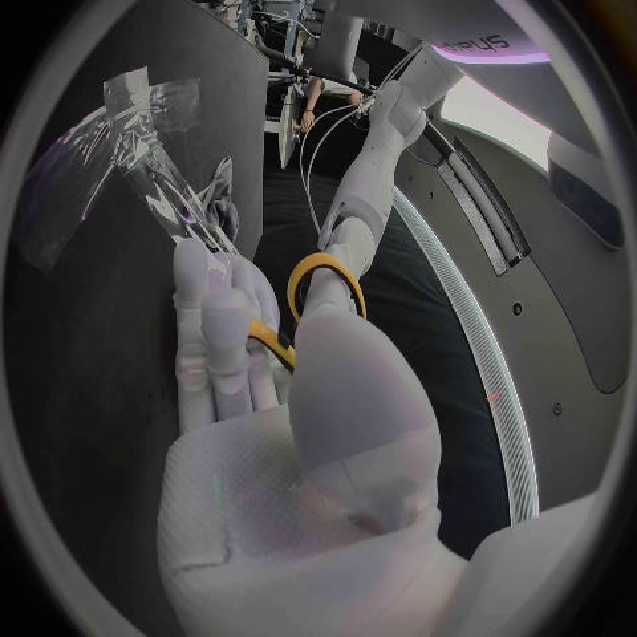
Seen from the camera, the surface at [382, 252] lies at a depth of 61.4in.
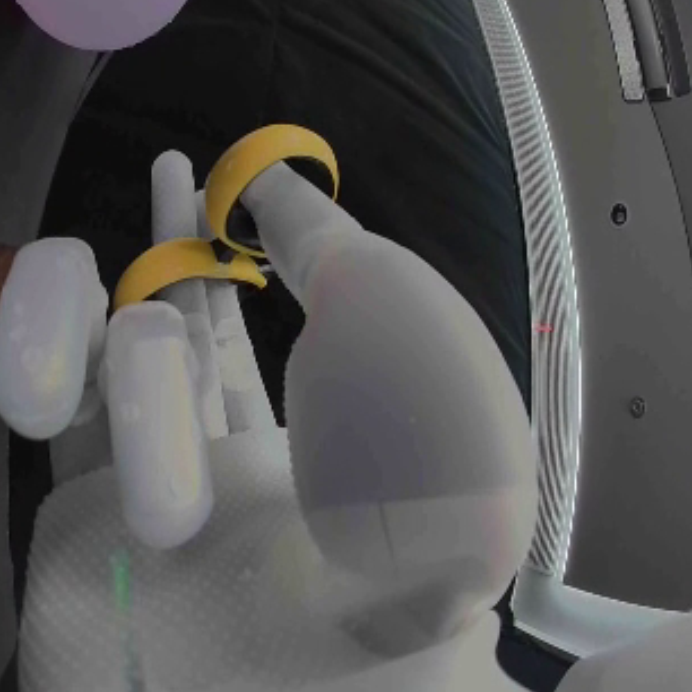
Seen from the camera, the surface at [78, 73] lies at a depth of 8.0in.
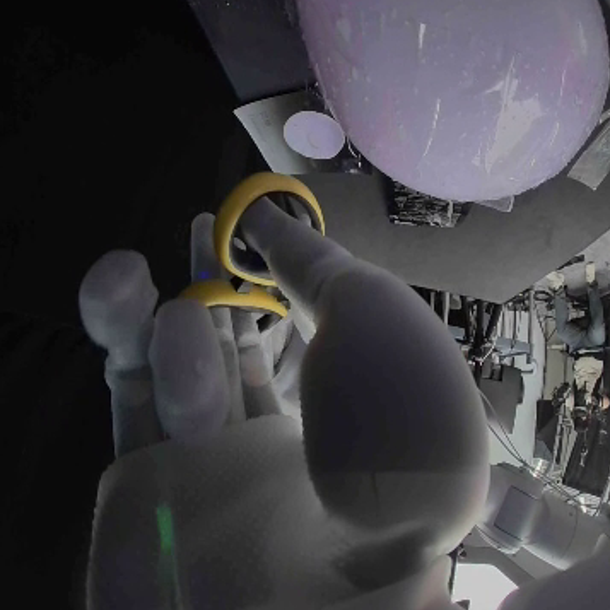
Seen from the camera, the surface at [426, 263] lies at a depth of 20.0in.
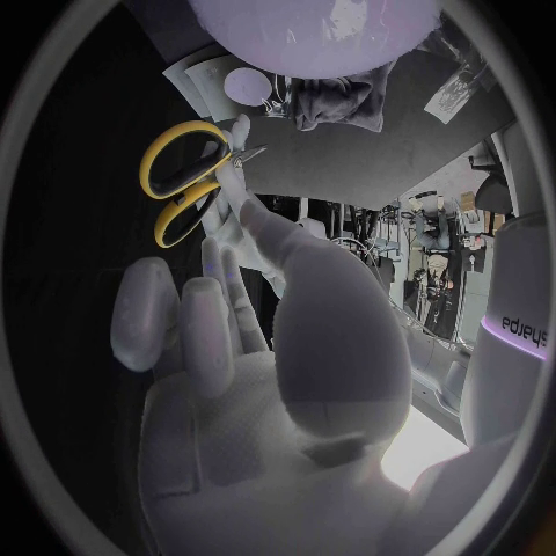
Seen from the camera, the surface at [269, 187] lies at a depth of 22.0in.
